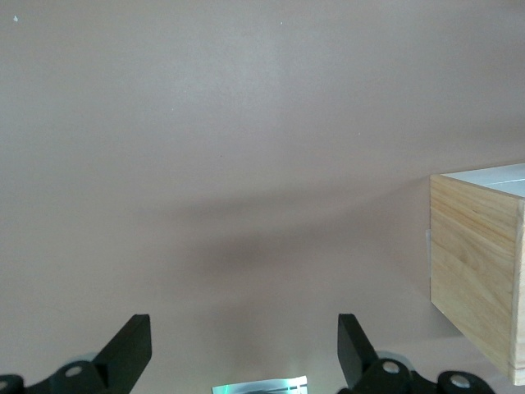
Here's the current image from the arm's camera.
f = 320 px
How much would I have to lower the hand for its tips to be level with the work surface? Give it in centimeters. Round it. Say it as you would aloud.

Forty centimetres

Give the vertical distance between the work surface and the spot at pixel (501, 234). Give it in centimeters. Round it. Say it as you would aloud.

Sixteen centimetres

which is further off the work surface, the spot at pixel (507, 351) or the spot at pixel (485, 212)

The spot at pixel (507, 351)

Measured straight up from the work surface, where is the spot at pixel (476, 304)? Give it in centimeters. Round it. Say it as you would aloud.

Twelve centimetres

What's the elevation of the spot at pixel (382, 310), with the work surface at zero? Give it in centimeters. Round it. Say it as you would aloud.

Zero centimetres

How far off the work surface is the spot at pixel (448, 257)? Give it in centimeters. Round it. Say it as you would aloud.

Five centimetres

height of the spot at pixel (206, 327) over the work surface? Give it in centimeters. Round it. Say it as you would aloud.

Zero centimetres

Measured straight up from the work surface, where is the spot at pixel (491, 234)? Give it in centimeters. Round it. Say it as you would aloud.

Fifteen centimetres

